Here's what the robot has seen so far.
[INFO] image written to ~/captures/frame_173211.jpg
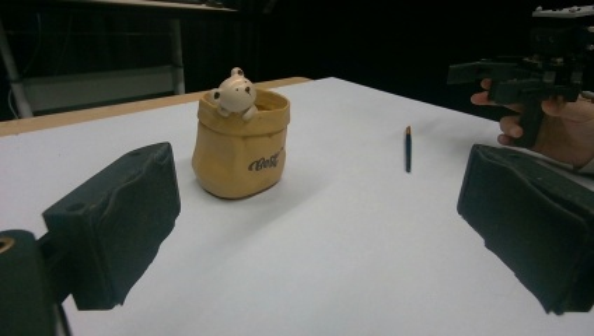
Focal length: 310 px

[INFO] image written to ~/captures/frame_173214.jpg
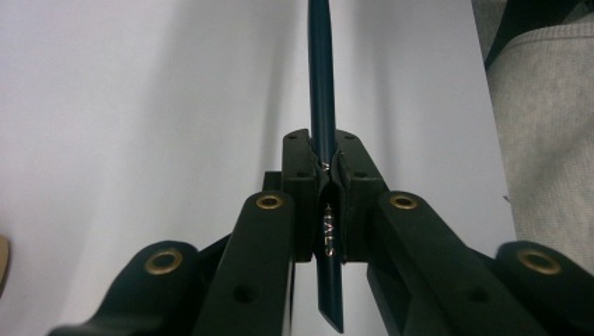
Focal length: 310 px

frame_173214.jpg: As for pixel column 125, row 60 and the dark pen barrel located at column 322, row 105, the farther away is pixel column 125, row 60.
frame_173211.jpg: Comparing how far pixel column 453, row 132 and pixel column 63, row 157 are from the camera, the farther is pixel column 453, row 132.
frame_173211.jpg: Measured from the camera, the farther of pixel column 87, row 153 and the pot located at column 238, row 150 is pixel column 87, row 153.
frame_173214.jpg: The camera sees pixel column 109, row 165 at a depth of 18 cm.
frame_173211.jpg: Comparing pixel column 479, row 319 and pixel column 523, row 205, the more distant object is pixel column 479, row 319.
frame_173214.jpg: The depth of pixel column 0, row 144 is 18 cm.
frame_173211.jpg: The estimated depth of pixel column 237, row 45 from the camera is 258 cm.
